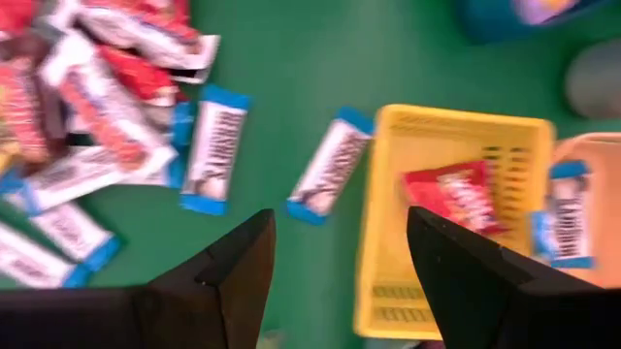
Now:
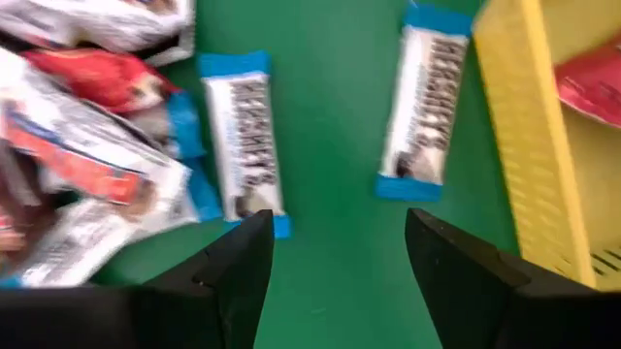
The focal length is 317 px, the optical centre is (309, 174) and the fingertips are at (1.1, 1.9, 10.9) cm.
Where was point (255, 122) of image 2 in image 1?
[226, 138]
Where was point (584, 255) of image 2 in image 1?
[367, 284]
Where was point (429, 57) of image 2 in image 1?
[344, 141]
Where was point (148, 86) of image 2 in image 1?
[167, 93]
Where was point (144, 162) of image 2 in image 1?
[148, 139]
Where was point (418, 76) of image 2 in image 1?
[334, 149]
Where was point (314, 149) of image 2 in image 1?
[258, 168]
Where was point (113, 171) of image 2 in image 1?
[126, 138]
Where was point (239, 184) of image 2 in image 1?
[202, 173]
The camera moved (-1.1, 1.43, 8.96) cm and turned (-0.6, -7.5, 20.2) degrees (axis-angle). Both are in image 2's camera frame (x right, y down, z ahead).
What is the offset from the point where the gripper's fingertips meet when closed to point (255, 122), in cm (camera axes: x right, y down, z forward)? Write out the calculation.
In image 1: (226, 138)
Lens distortion: small
With the camera's turn undone = (226, 138) rotated by (0.6, 7.5, -20.2) degrees = (261, 159)
Shift in y = 159 - 122 = 37 px
Pixels from centre = 159 - 174 = -15 px
Depth = (focal length × move down - pixels from centre × move ahead) / shift = (317 × 1.43 - (-15) × 8.96) / 37 = (453.31 - (-134.4)) / 37 = 587.71 / 37 = 15.9 cm
Right of the camera = (x - centre x) × depth / focal length = (255 - 309) × 15.9 / 317 = -2.7 cm
Down from the camera = (y - centre y) × depth / focal length = (122 - 174) × 15.9 / 317 = -2.6 cm
Offset = (right, down, depth) - fingertips = (-2.7, -2.6, 15.9) - (1.1, 1.9, 10.9) = (-3.8, -4.5, 5.0) cm
Between the fingers? no
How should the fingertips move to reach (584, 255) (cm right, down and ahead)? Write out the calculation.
In image 1: (367, 284)
Lens distortion: small
With the camera's turn undone = (367, 284) rotated by (0.6, 7.5, -20.2) degrees = (446, 250)
Shift in x = 446 - 584 = -138 px
Pixels from centre = 446 - 309 = 137 px
Depth = (focal length × move right - pixels from centre × move ahead) / shift = (317 × (-1.1) - 137 × 8.96) / (-138) = (-348.7 - 1227.52) / (-138) = -1576.22 / (-138) = 11.4 cm
Right of the camera = (x - centre x) × depth / focal length = (584 - 309) × 11.4 / 317 = 9.9 cm
Down from the camera = (y - centre y) × depth / focal length = (255 - 174) × 11.4 / 317 = 2.9 cm
Offset = (right, down, depth) - fingertips = (9.9, 2.9, 11.4) - (1.1, 1.9, 10.9) = (8.8, 1.0, 0.5) cm
Between the fingers? no
